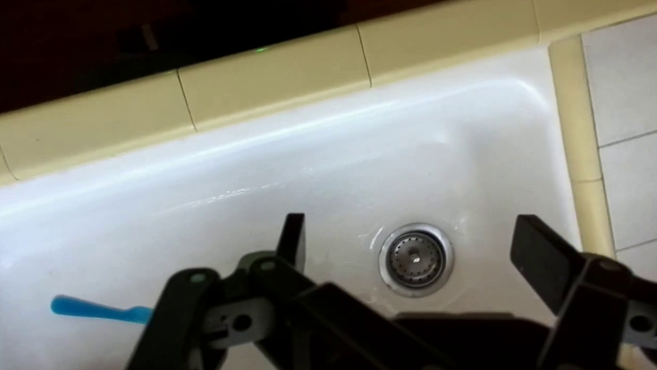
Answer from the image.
hey which is further back, point (585, 274) or the metal drain @ (416, 258)
metal drain @ (416, 258)
How far is the white sink @ (331, 174) from me, looking through this camera in centimeters? Just the number.
52.7
Of the two, point (414, 74) and point (107, 288), which one is farther back?
point (107, 288)
Which is nearer to us in this shot, point (128, 218) or point (87, 108)?
point (87, 108)
distance from camera to point (339, 83) in centimeters? Just the number.
33.2
